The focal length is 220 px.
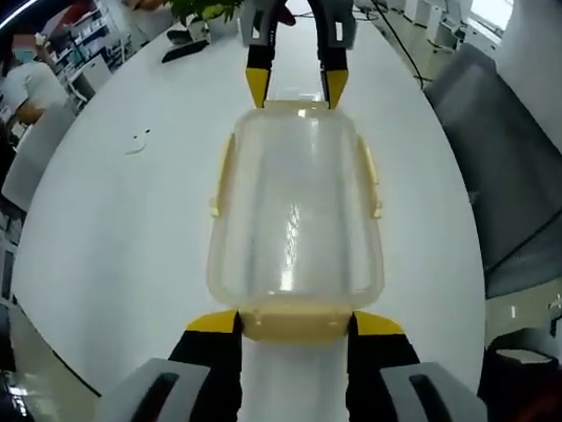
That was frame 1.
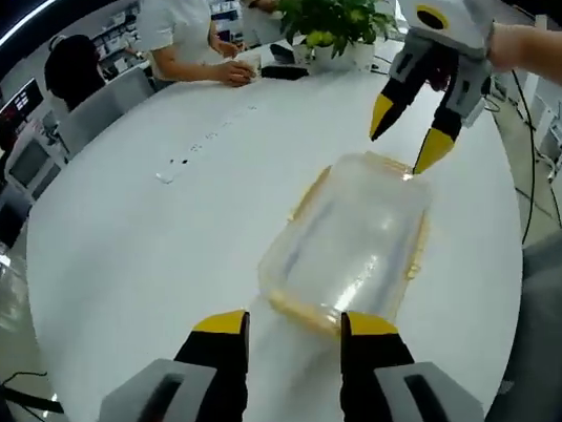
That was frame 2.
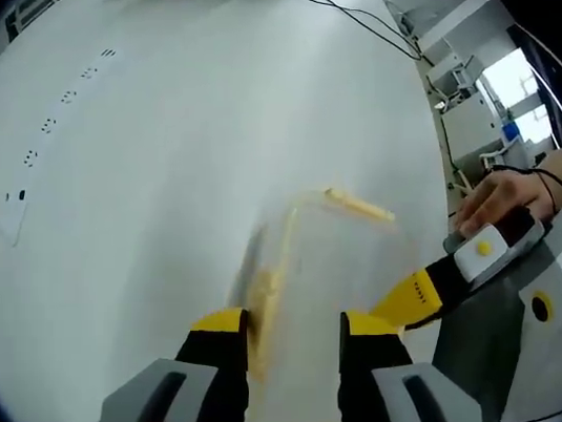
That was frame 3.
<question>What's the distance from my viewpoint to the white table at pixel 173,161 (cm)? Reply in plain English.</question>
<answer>The white table at pixel 173,161 appears at a camera distance of 18 centimetres.</answer>
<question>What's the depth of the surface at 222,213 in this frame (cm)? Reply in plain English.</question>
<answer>The distance from the camera to the surface at 222,213 is 19 centimetres.</answer>
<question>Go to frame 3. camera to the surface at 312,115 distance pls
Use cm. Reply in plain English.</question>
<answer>From the lens, the surface at 312,115 is about 25 centimetres away.</answer>
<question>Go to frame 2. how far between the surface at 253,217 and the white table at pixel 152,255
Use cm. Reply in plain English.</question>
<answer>Straight-line distance, the surface at 253,217 to the white table at pixel 152,255: 15 centimetres.</answer>
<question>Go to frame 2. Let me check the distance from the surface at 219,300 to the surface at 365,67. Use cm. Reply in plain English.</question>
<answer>Going straight from the surface at 219,300 to the surface at 365,67 covers 72 centimetres.</answer>
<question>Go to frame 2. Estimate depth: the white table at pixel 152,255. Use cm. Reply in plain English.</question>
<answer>The photo places the white table at pixel 152,255 at a depth of 26 centimetres.</answer>
